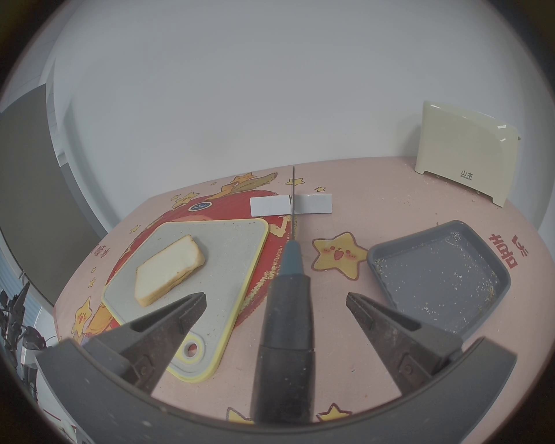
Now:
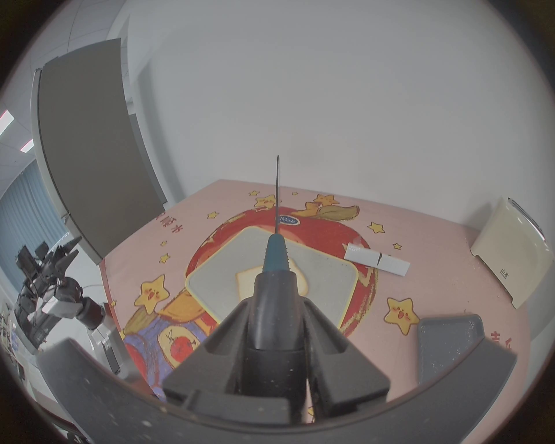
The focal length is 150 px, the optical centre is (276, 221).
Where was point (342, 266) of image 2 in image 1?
[249, 225]
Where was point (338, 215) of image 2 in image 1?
[253, 185]
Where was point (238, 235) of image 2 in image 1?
[151, 236]
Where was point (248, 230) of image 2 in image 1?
[160, 228]
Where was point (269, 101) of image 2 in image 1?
[169, 103]
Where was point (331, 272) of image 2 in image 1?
[236, 235]
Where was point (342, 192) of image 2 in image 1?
[259, 167]
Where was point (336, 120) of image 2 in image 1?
[229, 98]
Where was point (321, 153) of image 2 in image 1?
[225, 134]
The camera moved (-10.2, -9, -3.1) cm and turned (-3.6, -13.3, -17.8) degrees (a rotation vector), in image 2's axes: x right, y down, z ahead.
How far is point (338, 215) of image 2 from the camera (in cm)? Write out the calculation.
Same point in image 1: (253, 185)
Lens distortion: small
With the camera's turn undone = (253, 185) rotated by (3.6, 13.3, 17.8) degrees = (301, 175)
Parallax in y = 175 - 215 = -40 px
Pixels from centre = 175 - 221 = -46 px
Depth = (focal length · move down - pixels from centre · move ahead) / parallax = (150 · (-9) - (-46) · (-3.1)) / (-40) = (-1350 - 142.6) / (-40) = -1492.6 / (-40) = 37.3 cm
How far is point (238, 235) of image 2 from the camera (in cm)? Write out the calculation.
Same point in image 1: (151, 236)
Lens distortion: too large to triangulate
Depth ≈ 33.6 cm
